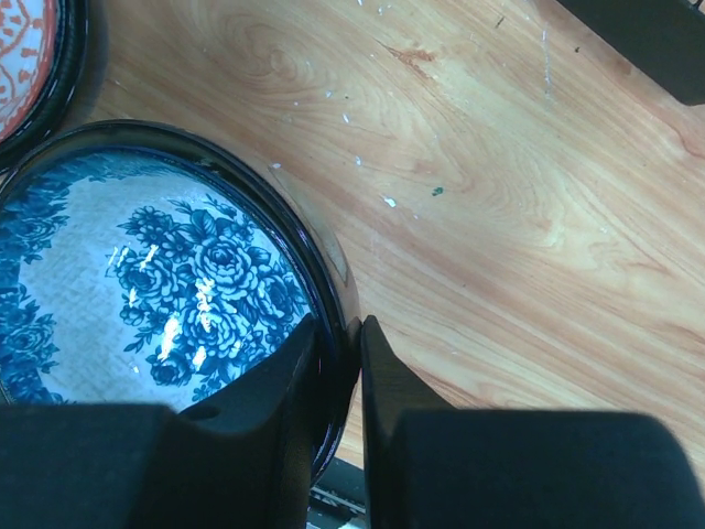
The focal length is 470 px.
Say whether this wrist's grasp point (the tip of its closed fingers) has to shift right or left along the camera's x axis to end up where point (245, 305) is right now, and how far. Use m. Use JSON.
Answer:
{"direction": "left", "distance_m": 0.036}

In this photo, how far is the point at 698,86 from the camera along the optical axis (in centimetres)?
20.7

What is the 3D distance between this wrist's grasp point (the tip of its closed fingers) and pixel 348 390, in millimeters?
26

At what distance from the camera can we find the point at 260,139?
23.0 centimetres

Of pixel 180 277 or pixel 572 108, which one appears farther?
pixel 572 108

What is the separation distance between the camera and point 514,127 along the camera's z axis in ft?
0.792

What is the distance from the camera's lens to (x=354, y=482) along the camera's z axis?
0.277 meters

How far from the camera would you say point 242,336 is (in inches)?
7.05

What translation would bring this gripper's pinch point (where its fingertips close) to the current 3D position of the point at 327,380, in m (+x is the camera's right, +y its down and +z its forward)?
(-0.003, 0.012, -0.024)

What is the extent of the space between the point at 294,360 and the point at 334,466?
0.637ft

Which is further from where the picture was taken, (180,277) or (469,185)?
(469,185)

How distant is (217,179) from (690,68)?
0.204 metres

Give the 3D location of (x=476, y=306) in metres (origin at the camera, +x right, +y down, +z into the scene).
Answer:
(0.068, 0.023, 0.259)

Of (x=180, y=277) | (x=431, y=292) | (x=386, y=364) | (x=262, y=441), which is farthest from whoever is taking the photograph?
(x=431, y=292)

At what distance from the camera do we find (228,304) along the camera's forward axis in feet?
0.585

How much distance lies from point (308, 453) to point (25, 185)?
111 mm

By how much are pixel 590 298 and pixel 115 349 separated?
241 millimetres

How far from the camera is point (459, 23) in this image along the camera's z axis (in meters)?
0.229

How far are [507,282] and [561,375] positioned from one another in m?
0.068

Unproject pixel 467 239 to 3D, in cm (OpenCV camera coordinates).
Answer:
(6.1, -1.3, 25.1)

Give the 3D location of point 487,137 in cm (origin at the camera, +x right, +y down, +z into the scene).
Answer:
(6.9, -6.5, 24.1)

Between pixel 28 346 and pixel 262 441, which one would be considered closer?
pixel 262 441

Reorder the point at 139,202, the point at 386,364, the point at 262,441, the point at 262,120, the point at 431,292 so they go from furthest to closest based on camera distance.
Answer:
the point at 431,292, the point at 262,120, the point at 139,202, the point at 386,364, the point at 262,441

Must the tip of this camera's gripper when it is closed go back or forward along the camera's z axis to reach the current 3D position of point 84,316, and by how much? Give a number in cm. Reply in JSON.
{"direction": "forward", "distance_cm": 2.2}

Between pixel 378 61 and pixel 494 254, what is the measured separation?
0.379ft

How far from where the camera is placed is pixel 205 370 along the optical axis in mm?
182

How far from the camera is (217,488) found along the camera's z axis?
53mm
